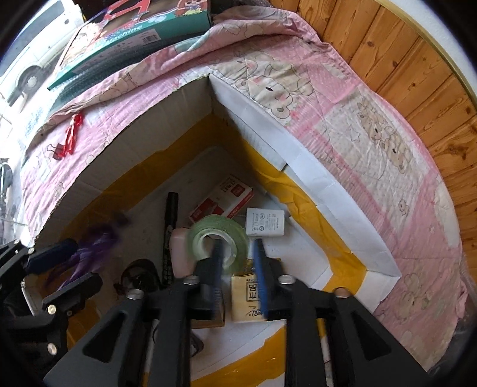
If the only one of the green tape roll and the red-white pack left unmoved is the one nearest the lens, is the red-white pack left unmoved?
no

If the gripper always grabs whichever remaining object is closest to the camera, would it grab the green tape roll later than the white charger?
no

